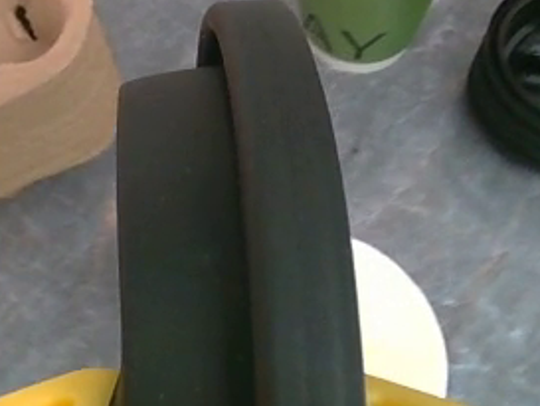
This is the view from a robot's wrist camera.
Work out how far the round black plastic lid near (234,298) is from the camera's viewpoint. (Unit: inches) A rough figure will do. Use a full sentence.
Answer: Relative to the camera, the round black plastic lid near (234,298) sits at a depth of 3 inches.
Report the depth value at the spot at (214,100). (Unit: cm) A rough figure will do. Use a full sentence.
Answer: Looking through the camera, the spot at (214,100) is about 9 centimeters away.
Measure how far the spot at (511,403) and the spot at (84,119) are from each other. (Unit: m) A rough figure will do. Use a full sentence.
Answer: The straight-line distance between the spot at (511,403) and the spot at (84,119) is 0.23 meters.
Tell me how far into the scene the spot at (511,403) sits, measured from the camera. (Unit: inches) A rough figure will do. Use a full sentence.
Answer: The camera is separated from the spot at (511,403) by 14 inches.
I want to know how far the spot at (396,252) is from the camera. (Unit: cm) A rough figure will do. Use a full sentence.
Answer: From the lens, the spot at (396,252) is about 39 centimeters away.
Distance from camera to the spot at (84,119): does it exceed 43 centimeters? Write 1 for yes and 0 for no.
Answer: 0
